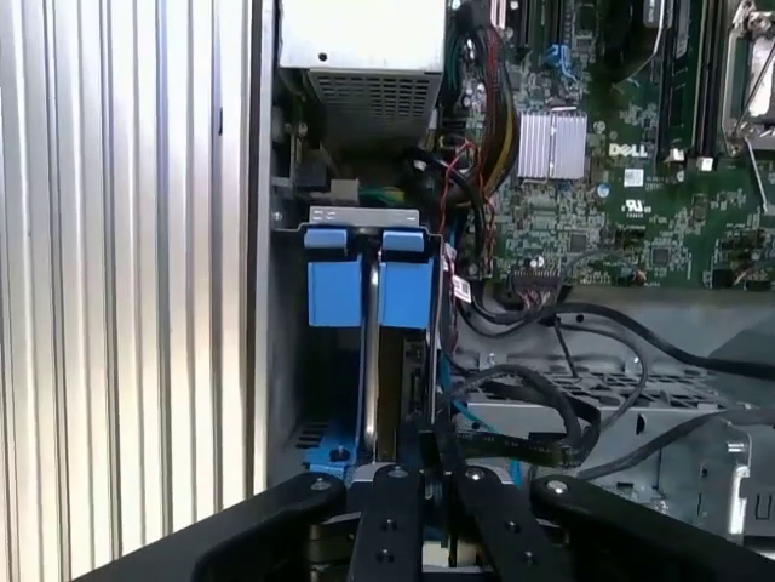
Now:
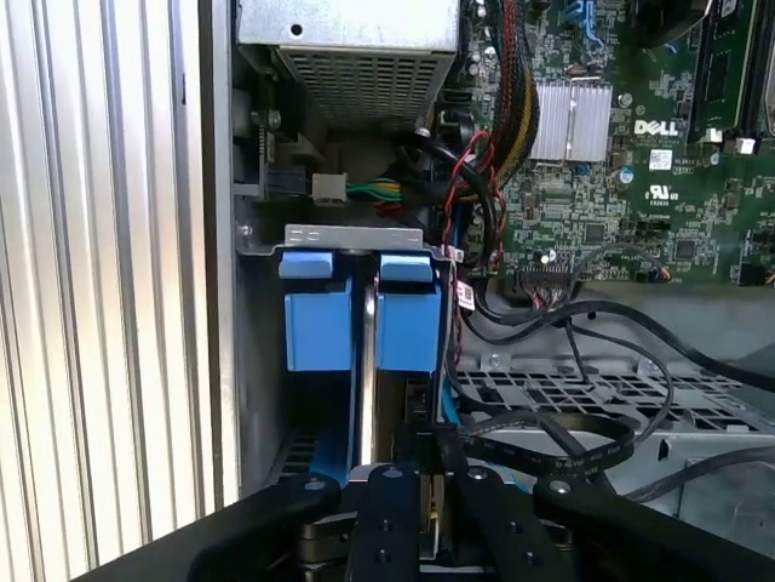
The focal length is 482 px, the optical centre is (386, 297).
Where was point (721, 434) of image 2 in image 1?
[692, 410]
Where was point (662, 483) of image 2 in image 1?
[640, 451]
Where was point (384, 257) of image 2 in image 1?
[386, 232]
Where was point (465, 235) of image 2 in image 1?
[462, 241]
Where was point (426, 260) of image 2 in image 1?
[420, 234]
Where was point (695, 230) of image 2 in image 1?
[668, 239]
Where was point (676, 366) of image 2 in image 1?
[662, 367]
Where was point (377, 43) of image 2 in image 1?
[383, 66]
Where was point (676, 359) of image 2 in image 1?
[660, 360]
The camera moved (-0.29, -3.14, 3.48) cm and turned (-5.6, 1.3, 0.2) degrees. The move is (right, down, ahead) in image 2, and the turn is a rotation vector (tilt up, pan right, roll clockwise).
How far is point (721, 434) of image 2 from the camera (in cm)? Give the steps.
In image 1: (692, 410)
Lens distortion: small
With the camera's turn undone = (692, 410) rotated by (5.6, -1.3, -0.2) degrees = (672, 359)
Shift in y = 359 - 434 = -75 px
Pixels from centre = 359 - 297 = 62 px
Depth = (focal length · move down - pixels from centre · move ahead) / shift = (482 · (-3.14) - 62 · 3.48) / (-75) = (-1513.48 - 215.76) / (-75) = -1729.24 / (-75) = 23.1 cm
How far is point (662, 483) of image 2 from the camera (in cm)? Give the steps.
In image 1: (640, 451)
Lens distortion: small
With the camera's turn undone = (640, 451) rotated by (5.6, -1.3, -0.2) degrees = (620, 398)
Shift in y = 398 - 483 = -85 px
Pixels from centre = 398 - 297 = 101 px
Depth = (focal length · move down - pixels from centre · move ahead) / shift = (482 · (-3.14) - 101 · 3.48) / (-85) = (-1513.48 - 351.48) / (-85) = -1864.96 / (-85) = 21.9 cm
